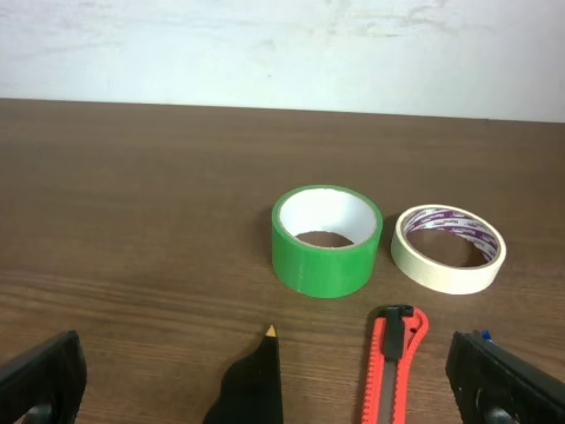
fingertip-to-green roll near [324, 271] lateral offset (centimeters): right by 4.0
remaining gripper advance to the white roll near [452, 280] (centimeters): 18.1
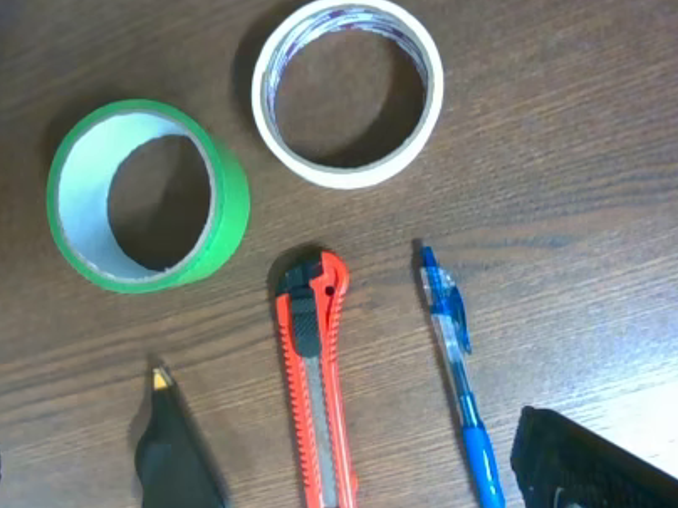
fingertip-to-white roll near [349, 10] lateral offset (centimeters): right by 4.2
remaining gripper advance to the black slider near [185, 503] (centimeters): 12.4
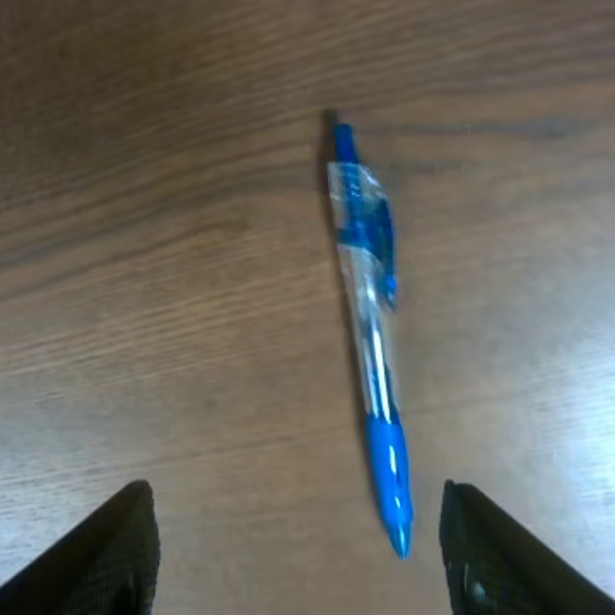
fingertip-to-pen near [359, 199] lateral offset (centimeters): right by 1.6
remaining gripper advance to the pen near [359, 199] (centimeters): 8.8
